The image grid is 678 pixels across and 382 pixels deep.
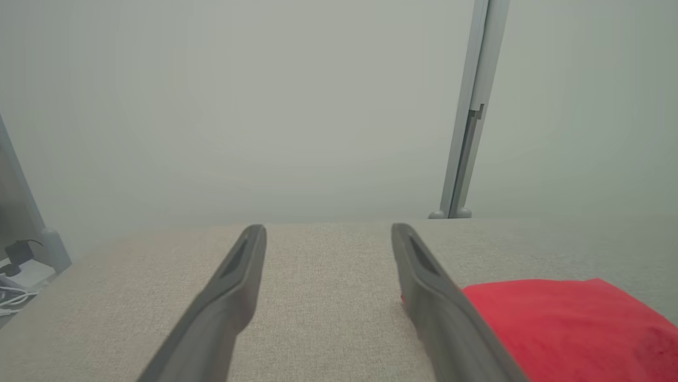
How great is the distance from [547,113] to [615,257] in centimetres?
46.5

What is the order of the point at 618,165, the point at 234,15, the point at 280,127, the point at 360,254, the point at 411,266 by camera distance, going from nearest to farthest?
the point at 411,266 < the point at 360,254 < the point at 234,15 < the point at 280,127 < the point at 618,165

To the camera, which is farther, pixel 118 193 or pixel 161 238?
pixel 118 193

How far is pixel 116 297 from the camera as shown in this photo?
0.334 meters

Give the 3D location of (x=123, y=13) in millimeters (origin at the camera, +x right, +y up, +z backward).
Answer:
(-400, 330, -581)

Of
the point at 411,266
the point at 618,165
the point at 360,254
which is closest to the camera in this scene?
the point at 411,266

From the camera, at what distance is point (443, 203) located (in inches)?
32.55

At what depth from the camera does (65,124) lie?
635 mm

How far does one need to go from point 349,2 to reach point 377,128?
0.256m

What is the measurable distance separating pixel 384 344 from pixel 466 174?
0.628 metres

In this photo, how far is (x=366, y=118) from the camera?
2.351ft

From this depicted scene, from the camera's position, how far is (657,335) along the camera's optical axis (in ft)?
0.750

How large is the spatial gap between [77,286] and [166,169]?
38.4cm

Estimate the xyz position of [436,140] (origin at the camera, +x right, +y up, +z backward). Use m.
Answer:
(0.233, 0.119, -0.758)

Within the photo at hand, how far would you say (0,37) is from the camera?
1.831ft

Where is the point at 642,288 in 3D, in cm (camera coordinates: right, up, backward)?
(35.1, -11.1, -34.4)

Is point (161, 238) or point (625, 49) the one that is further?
point (625, 49)

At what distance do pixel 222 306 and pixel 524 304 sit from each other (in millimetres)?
286

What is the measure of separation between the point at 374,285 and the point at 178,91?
56.5cm

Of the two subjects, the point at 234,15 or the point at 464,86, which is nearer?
the point at 234,15

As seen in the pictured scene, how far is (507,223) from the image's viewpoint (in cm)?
49.6

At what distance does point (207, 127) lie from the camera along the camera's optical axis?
679 mm

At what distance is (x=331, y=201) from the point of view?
782mm
